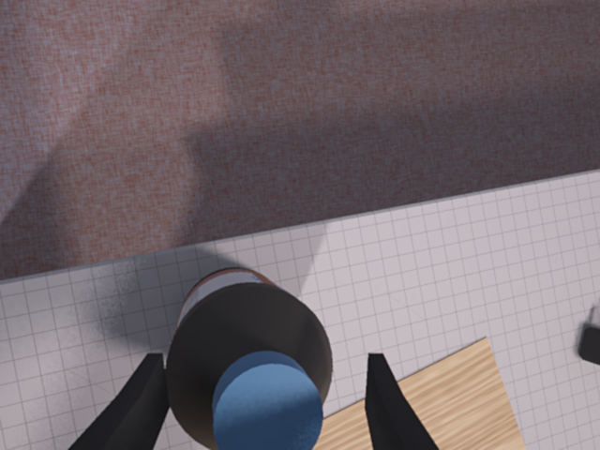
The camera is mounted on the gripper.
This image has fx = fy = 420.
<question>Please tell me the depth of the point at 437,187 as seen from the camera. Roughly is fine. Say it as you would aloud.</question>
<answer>one hundred ten centimetres</answer>
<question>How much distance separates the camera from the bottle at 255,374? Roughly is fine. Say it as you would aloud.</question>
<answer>eleven centimetres</answer>
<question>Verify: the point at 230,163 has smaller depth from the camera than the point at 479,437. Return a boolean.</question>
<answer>false</answer>
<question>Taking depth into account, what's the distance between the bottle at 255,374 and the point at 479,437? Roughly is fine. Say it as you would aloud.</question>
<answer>twenty-four centimetres</answer>
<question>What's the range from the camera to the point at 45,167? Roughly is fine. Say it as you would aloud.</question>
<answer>eighty-nine centimetres</answer>
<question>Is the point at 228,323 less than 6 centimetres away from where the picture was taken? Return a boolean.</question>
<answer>false</answer>
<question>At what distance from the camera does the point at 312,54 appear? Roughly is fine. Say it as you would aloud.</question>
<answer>one hundred three centimetres</answer>
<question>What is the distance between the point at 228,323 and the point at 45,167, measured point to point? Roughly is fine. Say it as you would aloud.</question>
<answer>ninety-three centimetres</answer>
